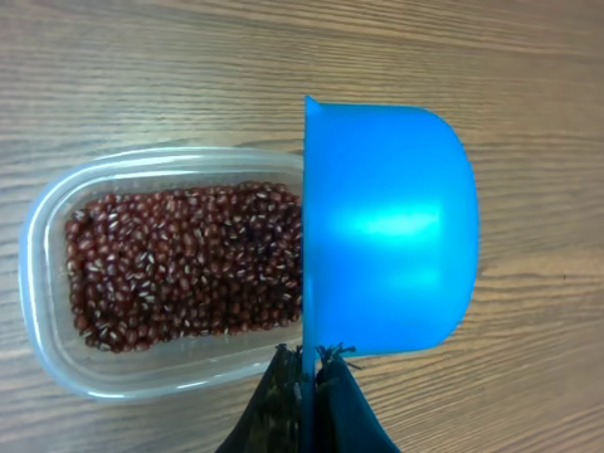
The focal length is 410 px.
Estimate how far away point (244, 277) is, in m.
0.241
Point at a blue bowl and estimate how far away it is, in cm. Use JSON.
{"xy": [390, 203], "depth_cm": 10.1}
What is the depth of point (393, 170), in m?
0.104
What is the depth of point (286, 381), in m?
0.074
